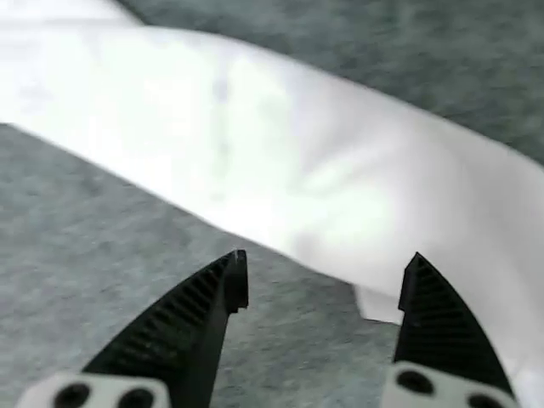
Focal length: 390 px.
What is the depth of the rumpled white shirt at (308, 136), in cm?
19.6
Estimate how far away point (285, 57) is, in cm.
17.0
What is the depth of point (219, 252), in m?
0.218
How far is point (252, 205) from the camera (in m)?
0.201
